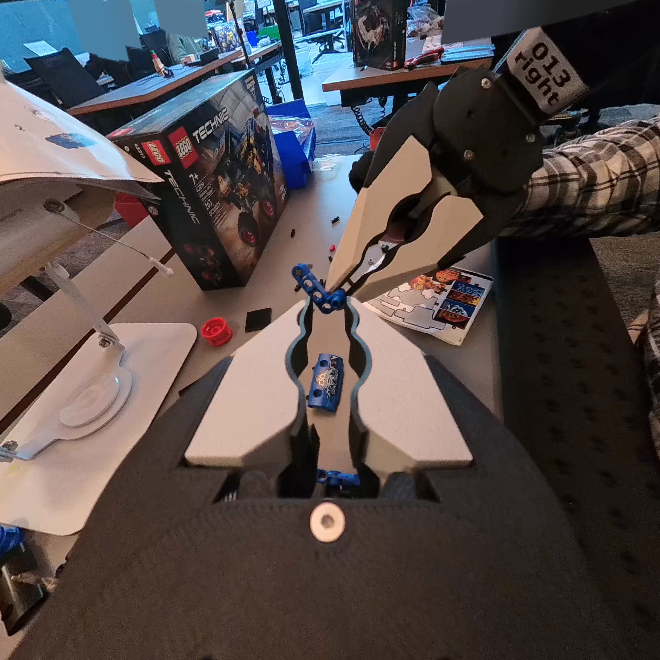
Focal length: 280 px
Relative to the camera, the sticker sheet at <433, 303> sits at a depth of 0.310 meters.
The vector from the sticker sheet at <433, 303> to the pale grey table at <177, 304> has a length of 0.347 meters.
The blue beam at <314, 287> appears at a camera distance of 0.149 meters.
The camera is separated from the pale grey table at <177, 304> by 0.399 meters.
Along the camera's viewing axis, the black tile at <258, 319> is 0.349 meters out.
